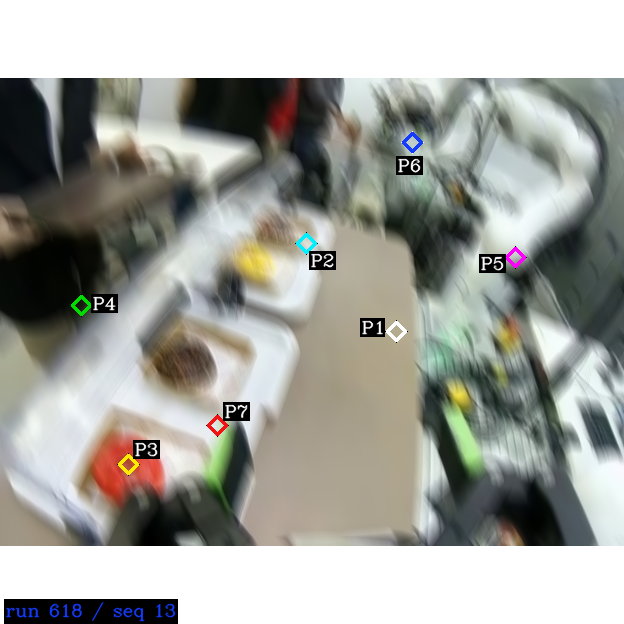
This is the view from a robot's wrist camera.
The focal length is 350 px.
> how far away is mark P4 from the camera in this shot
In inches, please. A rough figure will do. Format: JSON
{"estimate_in": 28}
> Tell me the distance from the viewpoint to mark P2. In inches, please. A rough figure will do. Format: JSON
{"estimate_in": 36}
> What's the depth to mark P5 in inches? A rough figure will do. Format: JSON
{"estimate_in": 31}
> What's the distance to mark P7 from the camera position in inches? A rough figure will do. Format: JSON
{"estimate_in": 19}
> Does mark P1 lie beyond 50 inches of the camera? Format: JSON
{"estimate": false}
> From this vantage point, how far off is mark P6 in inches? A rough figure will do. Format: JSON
{"estimate_in": 103}
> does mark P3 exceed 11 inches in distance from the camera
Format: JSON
{"estimate": true}
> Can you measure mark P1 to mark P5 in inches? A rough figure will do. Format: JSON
{"estimate_in": 15}
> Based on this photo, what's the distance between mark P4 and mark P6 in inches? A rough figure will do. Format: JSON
{"estimate_in": 109}
